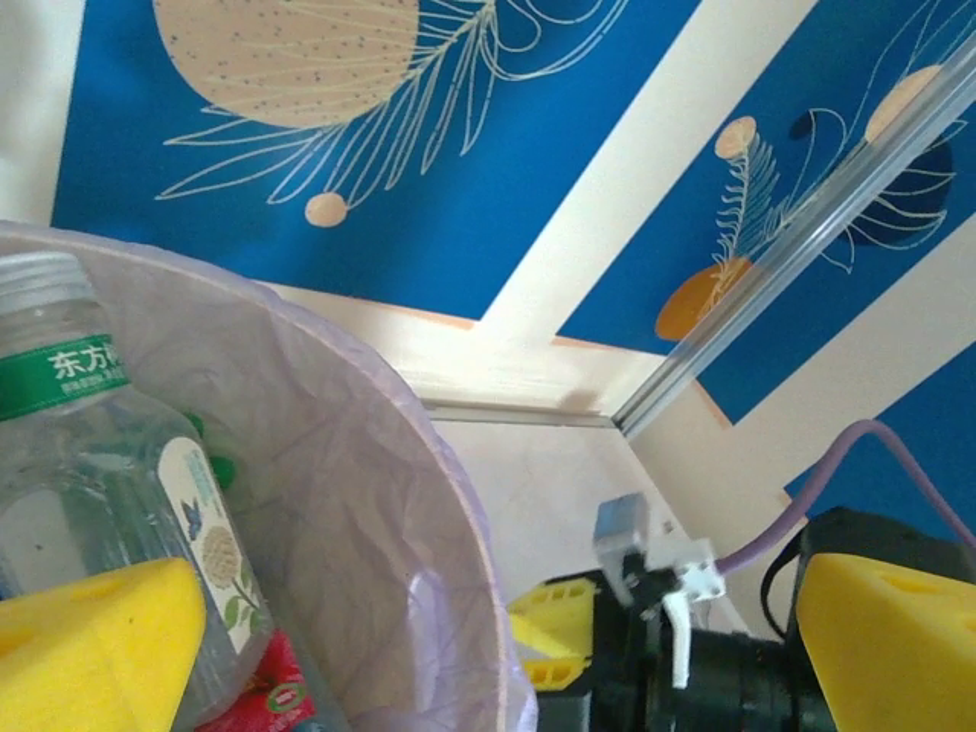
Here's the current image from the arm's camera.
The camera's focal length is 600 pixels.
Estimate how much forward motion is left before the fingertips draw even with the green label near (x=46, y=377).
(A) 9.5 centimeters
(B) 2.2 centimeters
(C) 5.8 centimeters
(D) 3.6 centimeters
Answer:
A
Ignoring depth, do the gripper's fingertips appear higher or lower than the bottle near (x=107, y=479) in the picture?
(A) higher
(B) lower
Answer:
B
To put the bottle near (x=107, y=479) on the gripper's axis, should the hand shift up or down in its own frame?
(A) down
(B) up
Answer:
A
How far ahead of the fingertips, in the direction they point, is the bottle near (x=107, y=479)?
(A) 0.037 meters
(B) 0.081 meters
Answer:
B
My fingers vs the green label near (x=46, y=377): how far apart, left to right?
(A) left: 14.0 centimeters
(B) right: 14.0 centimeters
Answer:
A
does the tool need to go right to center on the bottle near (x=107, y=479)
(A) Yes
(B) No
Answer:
B
